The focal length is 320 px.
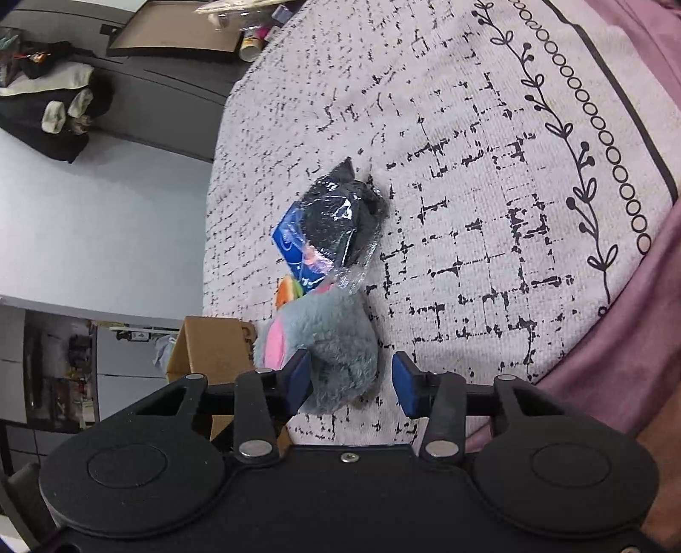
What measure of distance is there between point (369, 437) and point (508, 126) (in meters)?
0.24

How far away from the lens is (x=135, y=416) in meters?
0.06

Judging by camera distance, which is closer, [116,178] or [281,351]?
[281,351]

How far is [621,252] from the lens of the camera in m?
0.11

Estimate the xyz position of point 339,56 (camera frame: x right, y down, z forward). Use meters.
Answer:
(-0.012, -0.275, 0.320)

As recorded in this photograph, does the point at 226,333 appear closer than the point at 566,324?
No

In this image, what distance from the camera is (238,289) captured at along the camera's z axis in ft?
1.49

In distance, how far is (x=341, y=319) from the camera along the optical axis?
0.21 metres

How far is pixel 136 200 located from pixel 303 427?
58.66 inches

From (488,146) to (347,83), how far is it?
19.3 centimetres

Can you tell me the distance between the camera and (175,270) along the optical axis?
1.37 metres

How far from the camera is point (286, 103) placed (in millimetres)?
410

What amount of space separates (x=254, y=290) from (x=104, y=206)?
51.81 inches

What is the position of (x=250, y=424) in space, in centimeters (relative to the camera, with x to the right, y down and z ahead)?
(-2.3, 3.3, 6.5)

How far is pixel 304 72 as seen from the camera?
1.282 ft

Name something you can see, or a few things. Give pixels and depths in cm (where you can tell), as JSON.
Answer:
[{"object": "pink sheet", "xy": [638, 340]}, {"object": "slipper", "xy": [332, 340], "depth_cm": 20.1}]

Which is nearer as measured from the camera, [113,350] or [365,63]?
[365,63]

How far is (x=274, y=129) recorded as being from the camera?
421 millimetres
